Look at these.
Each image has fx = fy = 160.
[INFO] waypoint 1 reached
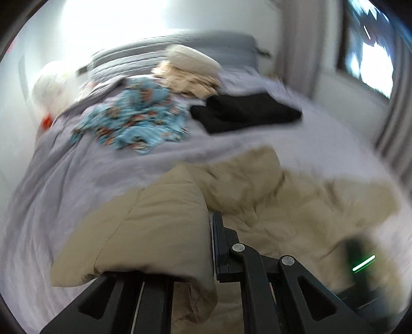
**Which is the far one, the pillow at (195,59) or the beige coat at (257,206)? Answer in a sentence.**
Of the pillow at (195,59) and the beige coat at (257,206), the one sitting further away is the pillow.

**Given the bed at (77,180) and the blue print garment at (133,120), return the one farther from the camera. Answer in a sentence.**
Of the two, the bed at (77,180) and the blue print garment at (133,120), the farther is the blue print garment.

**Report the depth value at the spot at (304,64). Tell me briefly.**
The camera is separated from the spot at (304,64) by 111.4cm.

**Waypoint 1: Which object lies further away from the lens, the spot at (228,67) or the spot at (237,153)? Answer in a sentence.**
Out of the spot at (228,67) and the spot at (237,153), the one further from the camera is the spot at (228,67).

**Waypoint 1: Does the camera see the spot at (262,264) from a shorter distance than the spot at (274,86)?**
yes

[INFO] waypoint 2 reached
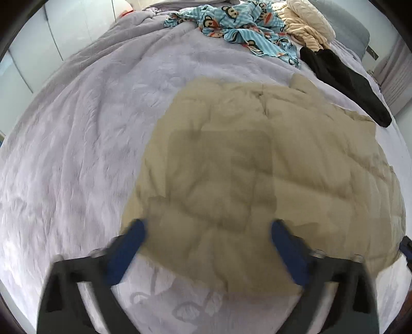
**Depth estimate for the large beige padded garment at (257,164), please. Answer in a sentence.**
The large beige padded garment at (257,164) sits 14.7cm from the camera.

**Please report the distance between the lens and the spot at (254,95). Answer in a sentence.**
The z-distance from the camera to the spot at (254,95) is 17.7cm.

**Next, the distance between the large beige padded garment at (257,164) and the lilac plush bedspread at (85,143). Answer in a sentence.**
Going straight from the large beige padded garment at (257,164) to the lilac plush bedspread at (85,143) covers 23.6cm.

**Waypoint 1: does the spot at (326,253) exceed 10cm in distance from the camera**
yes

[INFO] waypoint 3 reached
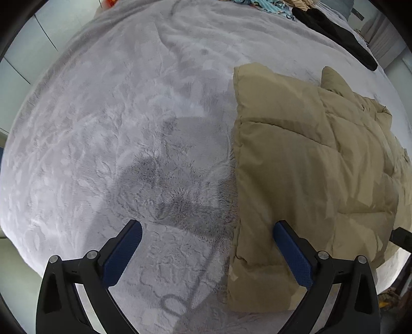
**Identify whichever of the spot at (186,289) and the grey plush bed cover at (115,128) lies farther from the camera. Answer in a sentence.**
From the camera's viewpoint, the farther of the spot at (186,289) and the grey plush bed cover at (115,128) is the grey plush bed cover at (115,128).

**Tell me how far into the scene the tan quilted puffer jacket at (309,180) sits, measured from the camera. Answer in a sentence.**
In this image, the depth of the tan quilted puffer jacket at (309,180) is roughly 11.9cm.

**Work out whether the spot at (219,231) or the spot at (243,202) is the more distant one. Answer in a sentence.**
Out of the spot at (219,231) and the spot at (243,202), the one further from the camera is the spot at (219,231).

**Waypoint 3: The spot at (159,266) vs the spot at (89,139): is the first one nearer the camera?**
yes

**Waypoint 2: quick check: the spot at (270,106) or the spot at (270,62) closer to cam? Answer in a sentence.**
The spot at (270,106) and the spot at (270,62) differ in depth, and the closer of them is the spot at (270,106).

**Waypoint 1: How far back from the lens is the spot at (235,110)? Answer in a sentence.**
In camera coordinates, the spot at (235,110) has a depth of 51.5cm.

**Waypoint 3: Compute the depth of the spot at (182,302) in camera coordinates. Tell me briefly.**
The spot at (182,302) appears at a camera distance of 13.4cm.

